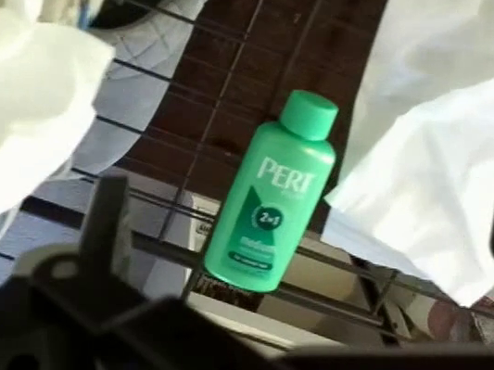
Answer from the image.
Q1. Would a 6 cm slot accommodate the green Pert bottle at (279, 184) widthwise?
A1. Yes

